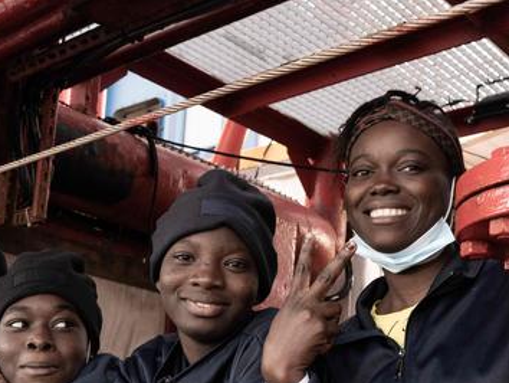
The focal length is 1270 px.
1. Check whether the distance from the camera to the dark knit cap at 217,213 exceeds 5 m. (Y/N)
N
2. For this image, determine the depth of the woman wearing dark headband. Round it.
about 2.1 m
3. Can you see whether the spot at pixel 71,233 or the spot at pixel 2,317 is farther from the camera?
the spot at pixel 71,233
